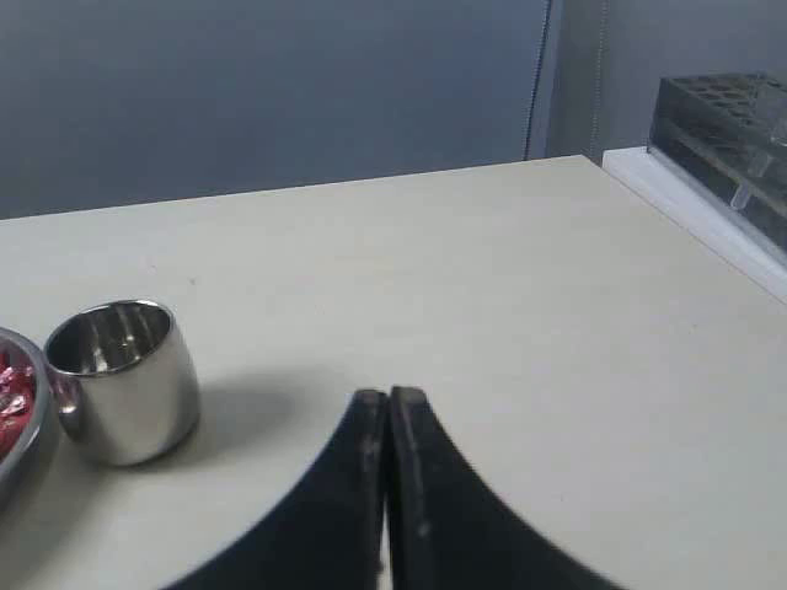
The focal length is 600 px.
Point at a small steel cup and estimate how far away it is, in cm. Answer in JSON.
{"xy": [121, 369], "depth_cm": 31.1}
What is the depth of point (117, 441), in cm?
33.4
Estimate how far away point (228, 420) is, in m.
0.377
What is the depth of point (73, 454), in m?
0.360
